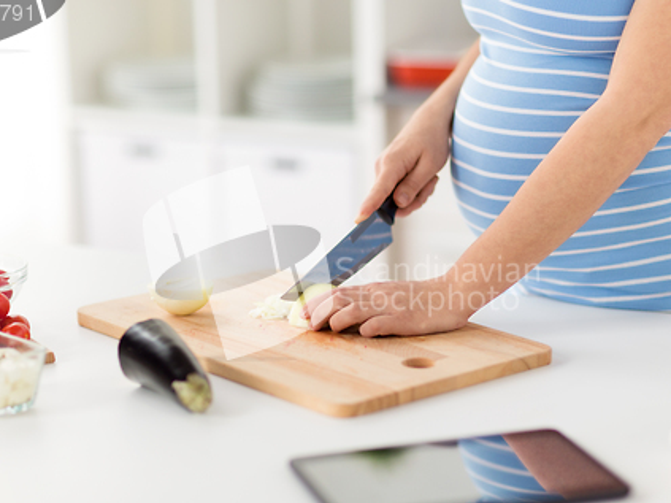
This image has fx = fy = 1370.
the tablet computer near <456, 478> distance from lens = 105 cm.
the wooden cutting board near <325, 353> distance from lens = 131 cm.
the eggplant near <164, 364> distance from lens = 119 cm.
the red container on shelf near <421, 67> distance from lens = 262 cm.
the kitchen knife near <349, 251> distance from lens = 146 cm.
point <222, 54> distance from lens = 289 cm.
